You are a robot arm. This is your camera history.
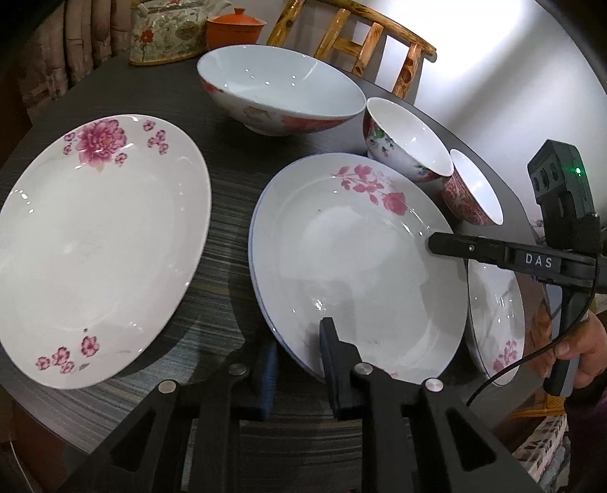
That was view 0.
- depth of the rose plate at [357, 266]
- I'd estimate 0.155 m.
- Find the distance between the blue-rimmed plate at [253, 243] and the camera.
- Looks like 0.111 m.
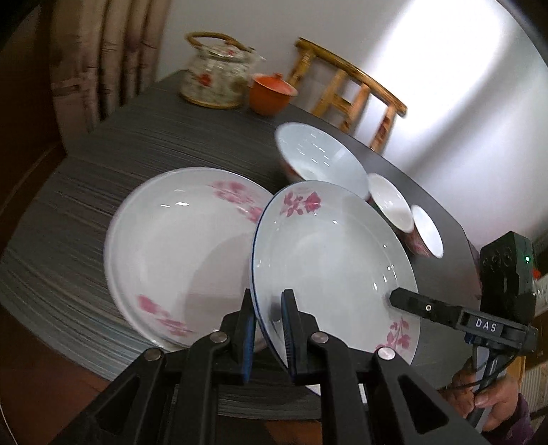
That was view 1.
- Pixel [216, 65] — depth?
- About 0.289 m.
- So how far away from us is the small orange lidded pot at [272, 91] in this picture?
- Close to 0.338 m.
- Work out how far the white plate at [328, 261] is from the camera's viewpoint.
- Close to 0.174 m.
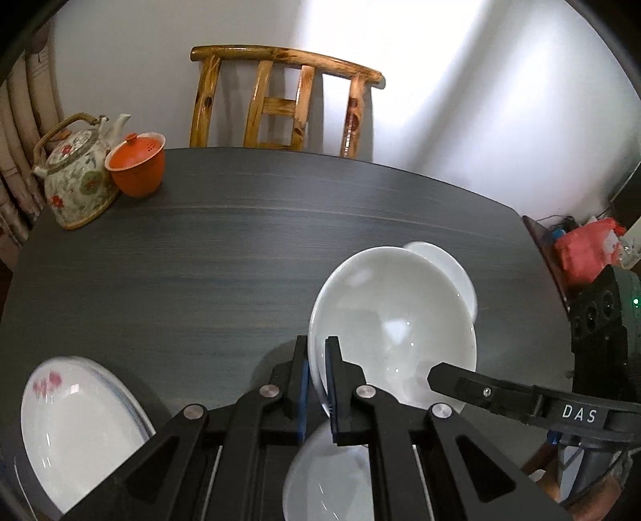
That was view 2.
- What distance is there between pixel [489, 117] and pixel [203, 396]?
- Estimated: 0.854 m.
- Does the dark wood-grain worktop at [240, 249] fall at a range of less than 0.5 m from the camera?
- Yes.
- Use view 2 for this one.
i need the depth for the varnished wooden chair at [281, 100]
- It's roughly 0.414 m from the lens.
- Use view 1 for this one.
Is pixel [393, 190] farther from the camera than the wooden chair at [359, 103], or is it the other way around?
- The farther one is the wooden chair at [359, 103].
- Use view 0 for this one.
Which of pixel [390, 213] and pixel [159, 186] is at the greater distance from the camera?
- pixel [390, 213]
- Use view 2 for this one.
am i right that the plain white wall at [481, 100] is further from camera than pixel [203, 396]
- Yes.
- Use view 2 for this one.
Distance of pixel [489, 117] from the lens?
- The camera is 0.451 m from pixel [489, 117].
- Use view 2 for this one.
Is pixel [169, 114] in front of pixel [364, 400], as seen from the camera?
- No.
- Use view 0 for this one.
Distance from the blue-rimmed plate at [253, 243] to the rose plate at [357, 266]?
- It's about 0.076 m.
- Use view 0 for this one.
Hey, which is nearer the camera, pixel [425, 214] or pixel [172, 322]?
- Closer: pixel [172, 322]
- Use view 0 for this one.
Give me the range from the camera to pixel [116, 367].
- It's about 0.068 m away.
